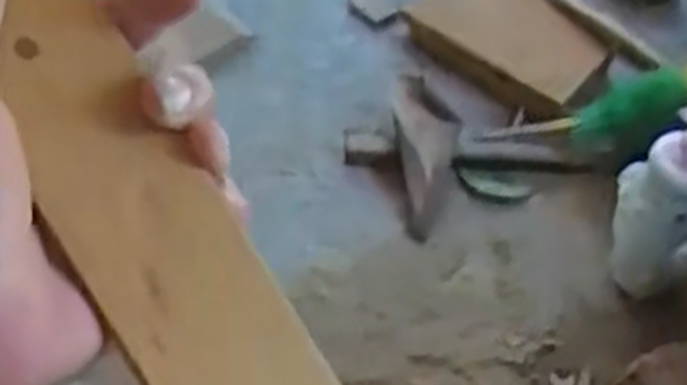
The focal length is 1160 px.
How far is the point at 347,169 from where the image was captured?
150.0 centimetres

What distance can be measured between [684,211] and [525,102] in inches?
17.90

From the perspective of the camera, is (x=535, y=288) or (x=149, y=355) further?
(x=535, y=288)

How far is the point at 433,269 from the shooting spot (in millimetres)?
1369

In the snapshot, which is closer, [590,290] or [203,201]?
[203,201]

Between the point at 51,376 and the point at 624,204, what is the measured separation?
106.4cm

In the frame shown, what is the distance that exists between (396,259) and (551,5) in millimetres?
483

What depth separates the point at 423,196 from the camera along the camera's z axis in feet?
4.830

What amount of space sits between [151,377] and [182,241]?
0.124 feet

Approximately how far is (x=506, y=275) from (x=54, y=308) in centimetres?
110.5

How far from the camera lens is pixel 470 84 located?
1658 mm

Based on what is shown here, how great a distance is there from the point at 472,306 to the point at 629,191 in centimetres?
22.2

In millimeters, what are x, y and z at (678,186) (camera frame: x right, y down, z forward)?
(361, -6, 1229)

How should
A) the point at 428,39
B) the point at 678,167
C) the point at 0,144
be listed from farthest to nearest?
the point at 428,39, the point at 678,167, the point at 0,144

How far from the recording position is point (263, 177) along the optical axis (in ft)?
4.761

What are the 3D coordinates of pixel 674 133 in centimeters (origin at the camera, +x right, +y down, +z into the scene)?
(35.6, -6.4, 122.7)

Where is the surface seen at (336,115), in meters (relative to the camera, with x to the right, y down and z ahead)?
(-0.009, -0.099, 1.507)

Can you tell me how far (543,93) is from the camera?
63.66 inches

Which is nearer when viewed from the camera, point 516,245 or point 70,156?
point 70,156

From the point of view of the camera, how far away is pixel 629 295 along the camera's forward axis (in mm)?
1284

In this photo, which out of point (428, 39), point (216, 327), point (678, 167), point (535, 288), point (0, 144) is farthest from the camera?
point (428, 39)

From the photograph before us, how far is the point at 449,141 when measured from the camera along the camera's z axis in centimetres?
150.4

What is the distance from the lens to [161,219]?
317 millimetres
